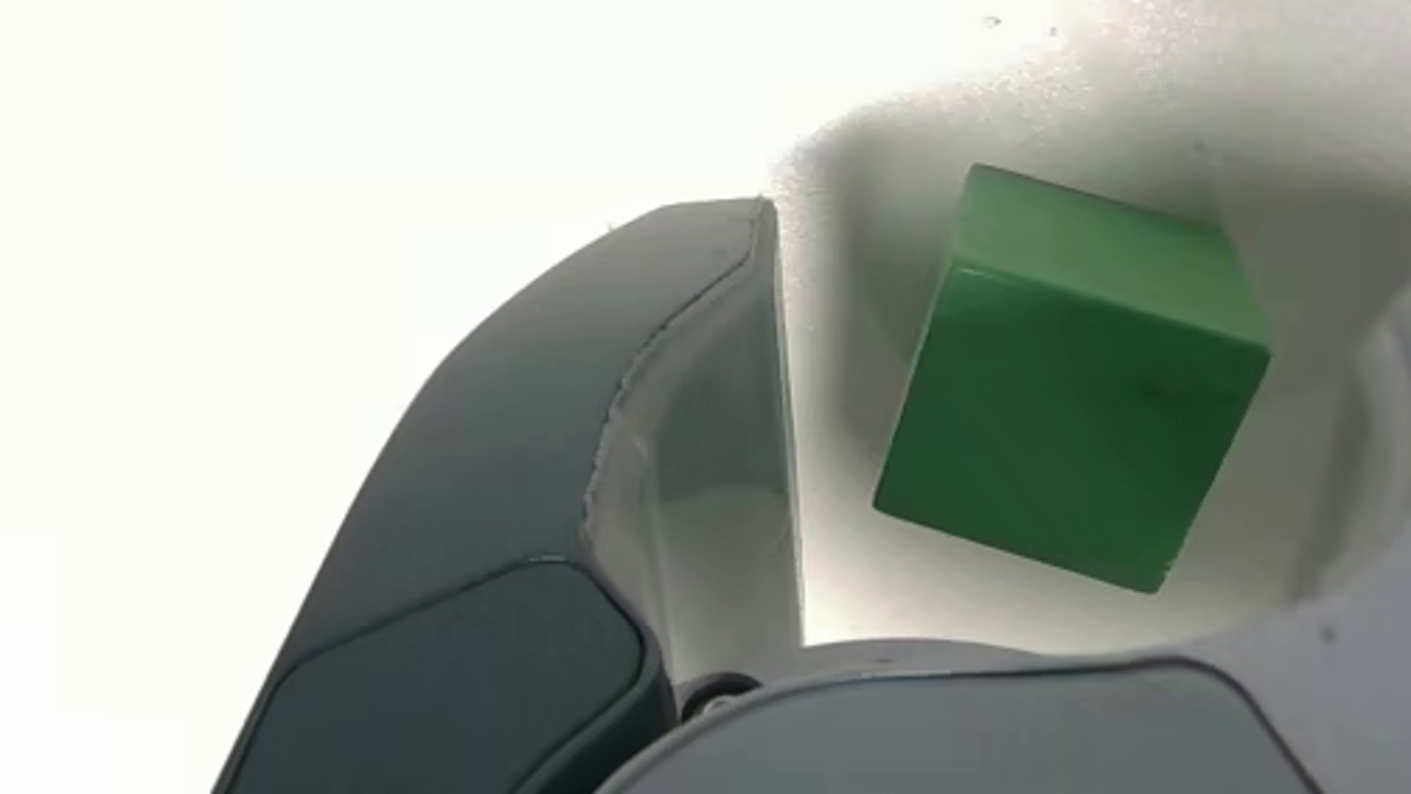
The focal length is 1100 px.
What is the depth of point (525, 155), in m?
0.185
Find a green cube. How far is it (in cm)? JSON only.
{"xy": [1092, 354], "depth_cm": 13.4}
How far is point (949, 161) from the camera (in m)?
0.168
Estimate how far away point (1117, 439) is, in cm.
13.7
